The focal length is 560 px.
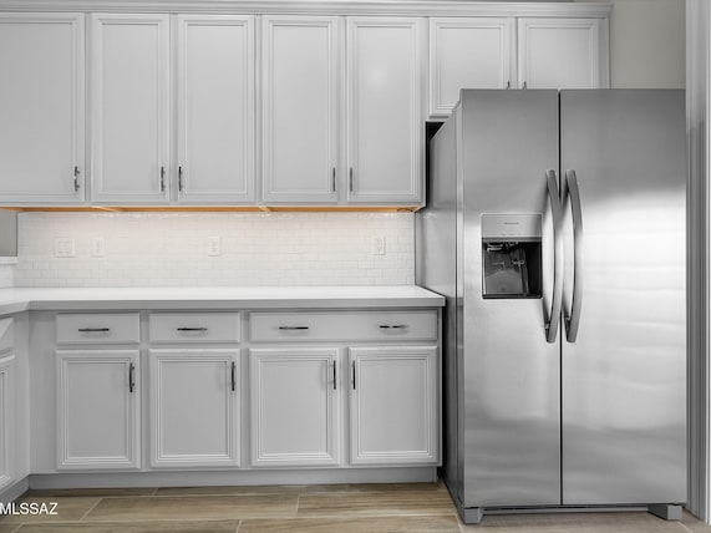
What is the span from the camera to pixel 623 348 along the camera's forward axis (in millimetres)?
2280

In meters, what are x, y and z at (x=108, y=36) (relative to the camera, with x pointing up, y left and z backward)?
(1.19, 1.27, -2.89)

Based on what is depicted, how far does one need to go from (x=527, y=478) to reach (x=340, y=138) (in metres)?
1.83

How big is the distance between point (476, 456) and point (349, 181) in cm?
148

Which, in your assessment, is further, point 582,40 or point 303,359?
point 582,40

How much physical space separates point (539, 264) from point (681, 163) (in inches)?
27.4

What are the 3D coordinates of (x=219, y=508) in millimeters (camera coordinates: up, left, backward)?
(-1048, 587, -2429)

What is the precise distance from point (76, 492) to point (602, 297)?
2.47 m

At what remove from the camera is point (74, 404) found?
251 centimetres

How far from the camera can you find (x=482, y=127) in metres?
2.26

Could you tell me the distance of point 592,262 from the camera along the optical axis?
2.26 m

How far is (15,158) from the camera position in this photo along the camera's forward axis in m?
2.86

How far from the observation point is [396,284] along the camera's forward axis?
3338 mm

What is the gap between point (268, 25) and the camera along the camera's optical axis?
9.62 ft

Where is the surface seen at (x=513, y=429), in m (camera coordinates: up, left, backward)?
(-0.66, -0.64, -2.29)

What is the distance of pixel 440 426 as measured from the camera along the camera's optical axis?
8.55 ft

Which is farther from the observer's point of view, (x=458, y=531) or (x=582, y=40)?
(x=582, y=40)

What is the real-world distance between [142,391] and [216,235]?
1.05 m

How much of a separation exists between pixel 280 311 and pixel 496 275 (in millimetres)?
971

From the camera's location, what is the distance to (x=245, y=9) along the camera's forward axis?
9.58 ft

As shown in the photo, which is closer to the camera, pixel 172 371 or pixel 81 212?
pixel 172 371
